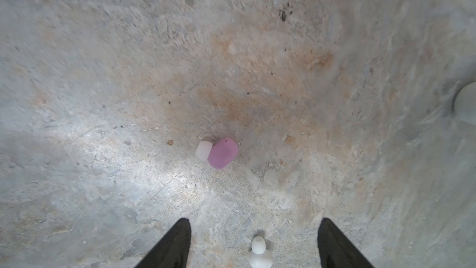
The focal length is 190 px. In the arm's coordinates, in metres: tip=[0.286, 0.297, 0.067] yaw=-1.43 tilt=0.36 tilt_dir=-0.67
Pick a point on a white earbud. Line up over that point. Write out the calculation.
White earbud: at (261, 258)
Where the gripper would land: (229, 176)
Offset right in the image ~ 0.025 m
Offset up in the image ~ -0.072 m
Image right, in the arm's axes = (cos(yaw), sin(yaw)) = (cos(-1.43), sin(-1.43)) = (0.140, -0.990)
Image up, in the arm's axes = (-sin(yaw), cos(yaw)) = (0.990, 0.140)
Move = offset right * image right + offset up * image up = 0.025 * (0.140, -0.990) + (-0.072) * (0.990, 0.140) = (-0.068, -0.035) m
New position = tip + move = (0.286, 0.297) + (-0.068, -0.035) = (0.218, 0.262) m
Length of the move = sqrt((-0.068)**2 + (-0.035)**2) = 0.076 m
Lined up before moving (within 0.02 m)? 0.076 >= 0.02, so no
